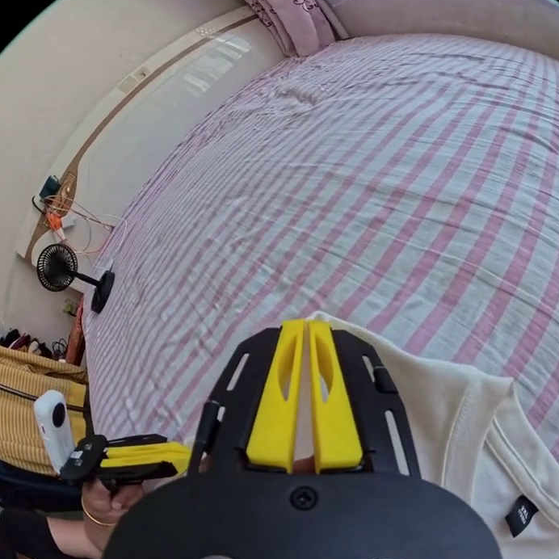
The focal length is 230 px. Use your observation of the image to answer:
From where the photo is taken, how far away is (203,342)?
13.81 inches

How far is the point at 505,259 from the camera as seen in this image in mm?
152

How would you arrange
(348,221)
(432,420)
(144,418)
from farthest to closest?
1. (144,418)
2. (348,221)
3. (432,420)

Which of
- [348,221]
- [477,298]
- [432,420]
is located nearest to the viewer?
[432,420]

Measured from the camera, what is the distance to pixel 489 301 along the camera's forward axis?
0.485 ft

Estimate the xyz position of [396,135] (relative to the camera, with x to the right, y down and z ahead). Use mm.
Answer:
(190, -261, 326)

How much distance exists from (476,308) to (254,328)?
261mm

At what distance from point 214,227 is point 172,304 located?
0.192 m

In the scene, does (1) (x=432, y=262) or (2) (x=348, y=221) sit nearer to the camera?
(1) (x=432, y=262)

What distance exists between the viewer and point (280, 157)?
0.492 m

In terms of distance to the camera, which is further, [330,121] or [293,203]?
[330,121]

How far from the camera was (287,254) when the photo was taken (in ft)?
1.094

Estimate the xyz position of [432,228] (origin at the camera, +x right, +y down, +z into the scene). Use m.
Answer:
(0.169, -0.065, 0.219)

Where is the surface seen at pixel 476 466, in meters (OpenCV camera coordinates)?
(0.147, 0.133, 0.086)

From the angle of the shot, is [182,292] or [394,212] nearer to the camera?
[394,212]

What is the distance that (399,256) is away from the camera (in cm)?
23.1

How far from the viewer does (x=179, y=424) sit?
0.302m

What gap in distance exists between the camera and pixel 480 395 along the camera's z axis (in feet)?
0.340

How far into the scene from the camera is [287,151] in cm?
49.2

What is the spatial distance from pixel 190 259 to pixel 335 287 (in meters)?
0.363

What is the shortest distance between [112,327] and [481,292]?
94.8 cm

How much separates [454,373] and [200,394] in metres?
0.327

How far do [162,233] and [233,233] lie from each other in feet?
1.297
